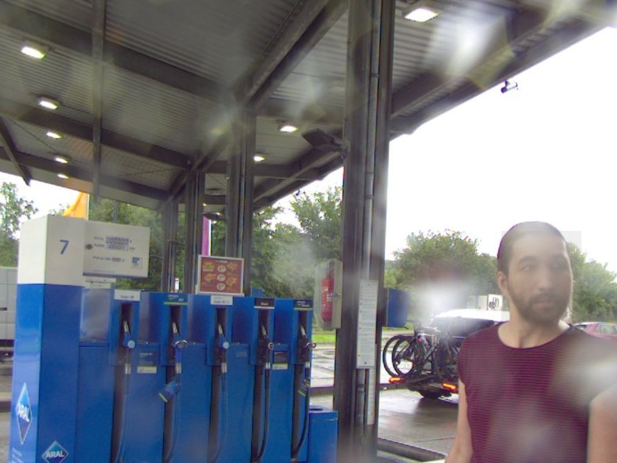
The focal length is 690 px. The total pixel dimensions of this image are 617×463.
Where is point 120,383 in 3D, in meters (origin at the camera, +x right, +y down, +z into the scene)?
(-1.32, 1.02, 4.65)

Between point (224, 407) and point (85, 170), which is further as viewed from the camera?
point (85, 170)

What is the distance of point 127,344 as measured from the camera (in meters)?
4.72

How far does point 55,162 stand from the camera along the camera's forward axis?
2112 centimetres

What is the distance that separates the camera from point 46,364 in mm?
4388

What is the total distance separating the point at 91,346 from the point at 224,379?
1121mm

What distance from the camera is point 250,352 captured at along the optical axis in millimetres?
5368

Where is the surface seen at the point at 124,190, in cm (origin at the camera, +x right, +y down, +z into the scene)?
(-691, -150, 2544)

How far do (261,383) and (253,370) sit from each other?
147 mm

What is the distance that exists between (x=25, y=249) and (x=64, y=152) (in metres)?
16.7

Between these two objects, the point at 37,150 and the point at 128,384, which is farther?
the point at 37,150

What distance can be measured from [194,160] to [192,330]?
12.3 m

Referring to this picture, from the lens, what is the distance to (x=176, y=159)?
17751 mm

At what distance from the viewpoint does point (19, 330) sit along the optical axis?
4690 mm

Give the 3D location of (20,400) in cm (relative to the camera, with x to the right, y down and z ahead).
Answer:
(-196, 110, 444)

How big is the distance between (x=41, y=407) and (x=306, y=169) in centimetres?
1620

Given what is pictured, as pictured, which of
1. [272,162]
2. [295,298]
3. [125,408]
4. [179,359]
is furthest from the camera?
[272,162]

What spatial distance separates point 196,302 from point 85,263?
3.17 feet

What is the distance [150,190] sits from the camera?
23.1m

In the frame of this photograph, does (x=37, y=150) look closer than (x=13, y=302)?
No

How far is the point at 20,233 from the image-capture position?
4595 millimetres

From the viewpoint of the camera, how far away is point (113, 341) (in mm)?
4699

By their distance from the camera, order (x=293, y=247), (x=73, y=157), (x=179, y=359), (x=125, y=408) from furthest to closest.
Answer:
(x=293, y=247) > (x=73, y=157) > (x=179, y=359) > (x=125, y=408)
